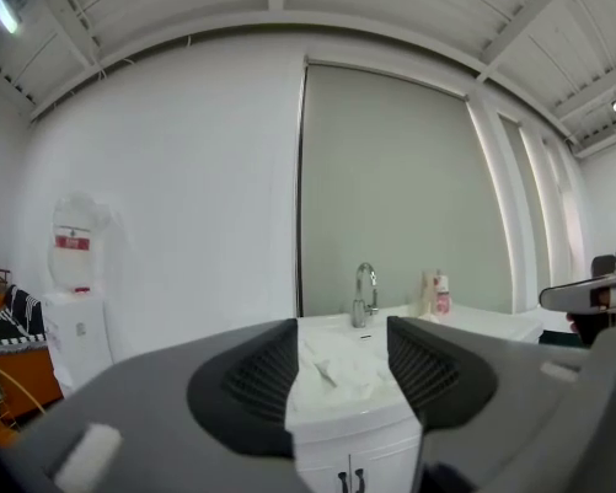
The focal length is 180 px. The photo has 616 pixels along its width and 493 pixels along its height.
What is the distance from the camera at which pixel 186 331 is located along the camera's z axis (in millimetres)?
742

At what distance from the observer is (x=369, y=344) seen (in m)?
0.598

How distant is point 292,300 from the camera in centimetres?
74.8

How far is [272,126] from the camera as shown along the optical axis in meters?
0.823

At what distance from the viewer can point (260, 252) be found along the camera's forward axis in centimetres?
76.9

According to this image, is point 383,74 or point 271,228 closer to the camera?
point 271,228

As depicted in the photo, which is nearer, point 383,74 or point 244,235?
point 244,235

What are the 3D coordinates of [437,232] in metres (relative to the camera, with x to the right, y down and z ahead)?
(0.770, -0.071, 0.932)

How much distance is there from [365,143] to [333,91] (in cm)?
48.3

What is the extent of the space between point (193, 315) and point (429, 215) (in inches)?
52.28

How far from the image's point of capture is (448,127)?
101.0 cm

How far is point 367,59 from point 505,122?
1832 millimetres

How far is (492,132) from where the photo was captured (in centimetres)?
88.1

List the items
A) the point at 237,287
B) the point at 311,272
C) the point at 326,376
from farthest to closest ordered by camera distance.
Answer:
the point at 311,272, the point at 237,287, the point at 326,376

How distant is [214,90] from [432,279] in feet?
5.151

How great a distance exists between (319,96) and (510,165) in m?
1.608

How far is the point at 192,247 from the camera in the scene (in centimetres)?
77.3

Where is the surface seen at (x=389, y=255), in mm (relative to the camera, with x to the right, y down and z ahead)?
(429, 52, 918)

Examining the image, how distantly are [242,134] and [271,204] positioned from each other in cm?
40.8

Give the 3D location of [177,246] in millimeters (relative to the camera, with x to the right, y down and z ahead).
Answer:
(-586, 9, 775)

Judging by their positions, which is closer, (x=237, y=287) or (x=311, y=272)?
(x=237, y=287)

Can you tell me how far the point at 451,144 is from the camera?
3.261ft

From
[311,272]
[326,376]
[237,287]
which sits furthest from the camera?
[311,272]
